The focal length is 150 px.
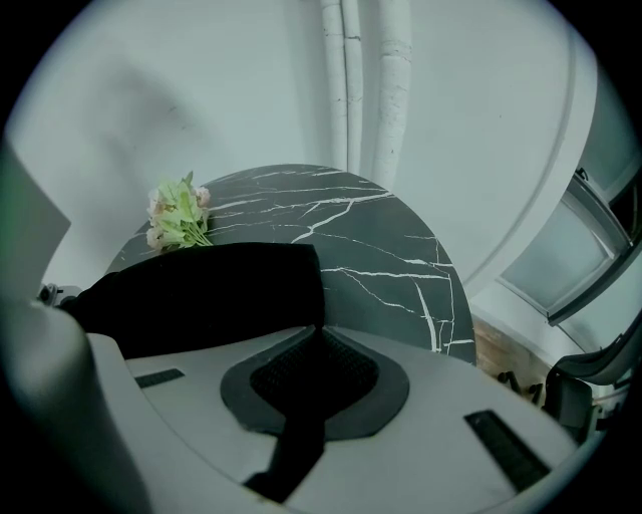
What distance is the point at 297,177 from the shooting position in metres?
0.339

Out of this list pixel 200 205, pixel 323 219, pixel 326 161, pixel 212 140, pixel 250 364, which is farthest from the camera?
pixel 326 161

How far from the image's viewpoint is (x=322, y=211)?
0.758 feet

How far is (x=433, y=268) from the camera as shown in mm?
146

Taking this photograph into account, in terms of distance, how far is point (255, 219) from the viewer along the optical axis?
23.7 centimetres

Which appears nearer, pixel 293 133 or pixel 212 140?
pixel 212 140

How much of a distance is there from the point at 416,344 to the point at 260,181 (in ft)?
1.414

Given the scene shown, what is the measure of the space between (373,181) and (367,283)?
1.561 feet

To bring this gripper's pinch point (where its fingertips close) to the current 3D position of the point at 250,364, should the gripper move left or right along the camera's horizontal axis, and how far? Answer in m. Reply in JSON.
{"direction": "left", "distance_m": 0.024}

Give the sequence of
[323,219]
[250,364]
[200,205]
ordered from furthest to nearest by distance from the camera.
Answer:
[200,205], [323,219], [250,364]

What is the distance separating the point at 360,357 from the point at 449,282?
13.5 centimetres

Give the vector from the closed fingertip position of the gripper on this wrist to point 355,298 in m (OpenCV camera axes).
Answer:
(0.040, -0.012, 0.029)

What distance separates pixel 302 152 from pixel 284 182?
0.538m

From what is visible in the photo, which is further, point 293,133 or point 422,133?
point 293,133

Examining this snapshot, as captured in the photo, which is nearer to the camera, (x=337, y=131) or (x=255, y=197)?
(x=255, y=197)

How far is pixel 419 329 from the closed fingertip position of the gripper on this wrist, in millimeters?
93

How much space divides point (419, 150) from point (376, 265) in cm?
51.3

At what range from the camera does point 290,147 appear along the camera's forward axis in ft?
2.115

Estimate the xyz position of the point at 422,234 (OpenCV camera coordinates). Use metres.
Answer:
(0.138, -0.027, 0.181)

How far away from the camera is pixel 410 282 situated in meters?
0.139

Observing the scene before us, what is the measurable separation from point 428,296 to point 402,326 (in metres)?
0.043

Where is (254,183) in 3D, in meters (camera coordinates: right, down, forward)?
(-0.168, -0.182, 0.348)

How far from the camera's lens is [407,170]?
45.2 centimetres

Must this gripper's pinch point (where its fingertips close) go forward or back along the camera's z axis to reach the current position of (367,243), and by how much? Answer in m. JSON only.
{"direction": "forward", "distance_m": 0.072}

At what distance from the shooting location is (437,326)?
0.107 m

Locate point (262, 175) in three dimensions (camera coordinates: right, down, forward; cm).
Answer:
(-16.4, -22.4, 38.4)

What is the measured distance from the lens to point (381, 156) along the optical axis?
1.342 feet
